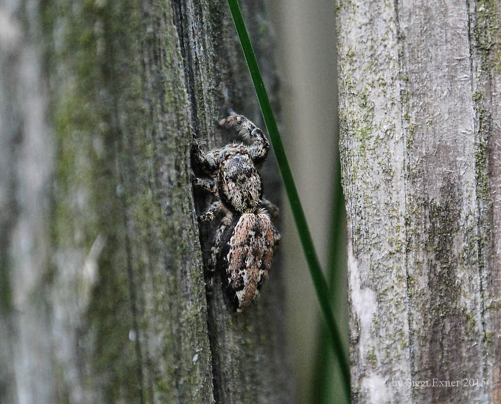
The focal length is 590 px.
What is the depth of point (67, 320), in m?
0.031
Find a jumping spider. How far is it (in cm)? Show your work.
Position in the image: (240, 209)
Endpoints: (231, 112), (246, 305)
Apparent size = √((246 - 231)² + (305 - 112)²) = 194 px
True size ≈ 1.3 cm
Distance from the camera = focal length · true size / apparent size = 590 · 1.3 / 194 = 4.0 cm
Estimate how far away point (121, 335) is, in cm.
3.2
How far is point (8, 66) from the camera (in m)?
0.030
